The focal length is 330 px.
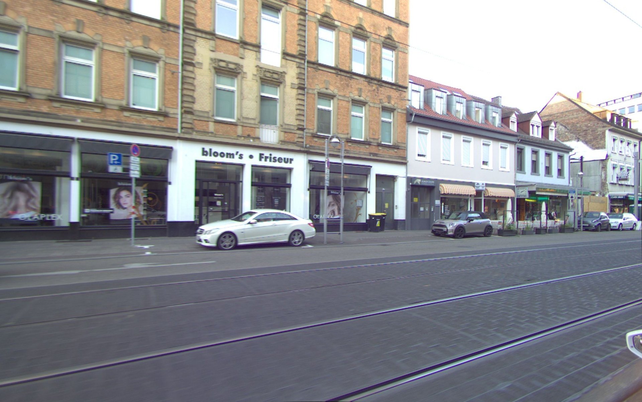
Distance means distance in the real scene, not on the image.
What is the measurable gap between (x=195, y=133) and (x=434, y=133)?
1601cm

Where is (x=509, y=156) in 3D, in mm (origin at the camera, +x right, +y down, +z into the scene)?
(15646, -3776, 27640)

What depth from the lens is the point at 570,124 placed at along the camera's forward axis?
39660 millimetres

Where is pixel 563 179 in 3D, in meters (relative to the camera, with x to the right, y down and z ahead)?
(23.55, -2.23, 32.34)

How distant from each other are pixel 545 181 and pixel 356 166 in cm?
2172

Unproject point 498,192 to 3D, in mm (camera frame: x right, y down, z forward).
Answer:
(13776, -838, 25911)

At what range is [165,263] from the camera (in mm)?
8344

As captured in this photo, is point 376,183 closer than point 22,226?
No

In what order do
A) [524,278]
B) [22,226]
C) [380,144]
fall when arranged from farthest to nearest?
[380,144]
[22,226]
[524,278]

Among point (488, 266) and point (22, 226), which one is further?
point (22, 226)

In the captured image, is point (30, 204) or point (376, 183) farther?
point (376, 183)

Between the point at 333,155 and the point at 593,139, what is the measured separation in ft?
118

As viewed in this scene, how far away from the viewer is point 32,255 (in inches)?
365

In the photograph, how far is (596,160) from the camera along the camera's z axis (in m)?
37.1

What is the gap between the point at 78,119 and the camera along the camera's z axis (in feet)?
41.9

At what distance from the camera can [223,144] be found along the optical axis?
50.6 feet

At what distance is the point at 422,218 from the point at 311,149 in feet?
32.4

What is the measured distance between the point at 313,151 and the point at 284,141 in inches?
72.1

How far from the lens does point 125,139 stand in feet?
44.7

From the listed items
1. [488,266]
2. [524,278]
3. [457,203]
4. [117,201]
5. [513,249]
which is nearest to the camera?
[524,278]

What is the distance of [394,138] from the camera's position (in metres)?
21.1

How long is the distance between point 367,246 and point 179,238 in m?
7.70

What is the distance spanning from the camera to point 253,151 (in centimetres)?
1616
